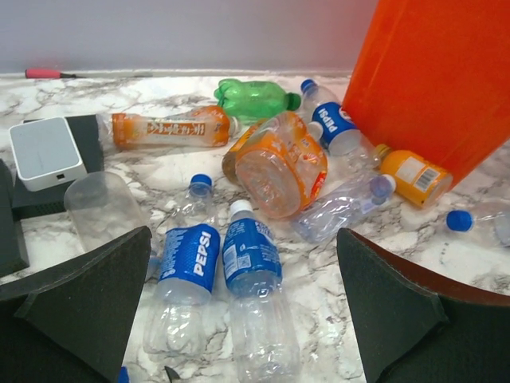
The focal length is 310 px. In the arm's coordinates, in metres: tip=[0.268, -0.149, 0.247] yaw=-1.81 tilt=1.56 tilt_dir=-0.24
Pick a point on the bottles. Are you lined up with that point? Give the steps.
Bottles: at (251, 259)
Where the gripper would land if lowered straight down: (217, 352)
Gap right in the picture ≈ 0.026 m
Gap up in the picture ≈ 0.076 m
Picture right, in the arm's axes = (cos(yaw), sin(yaw)) = (cos(-1.81), sin(-1.81)) = (-0.237, -0.972)
Picture up, in the arm's axes = (-sin(yaw), cos(yaw)) = (0.972, -0.237)
Move = gap right * picture right + gap up * picture up = 0.026 * (-0.237, -0.972) + 0.076 * (0.972, -0.237) = (0.068, -0.043) m
Goal = tip + move = (0.268, -0.149) + (0.068, -0.043) = (0.336, -0.192) m
Length of the move = sqrt(0.068^2 + (-0.043)^2) = 0.080 m
Lined up (within 0.02 m)? 0.080 >= 0.02, so no
